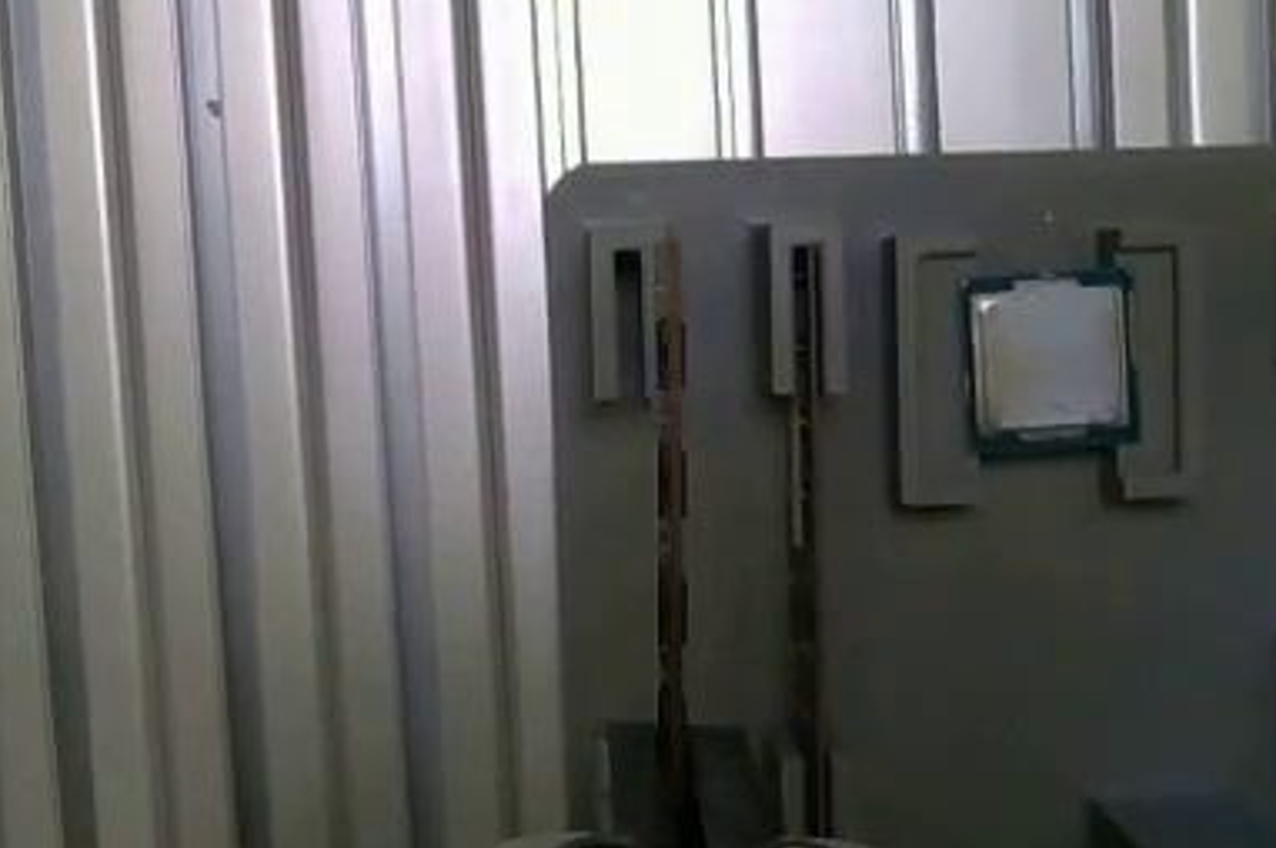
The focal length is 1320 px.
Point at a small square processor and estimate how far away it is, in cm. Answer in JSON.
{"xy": [1053, 385], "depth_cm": 27.4}
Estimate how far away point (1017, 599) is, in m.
0.29
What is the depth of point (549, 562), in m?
0.29
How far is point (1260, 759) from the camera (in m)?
0.29
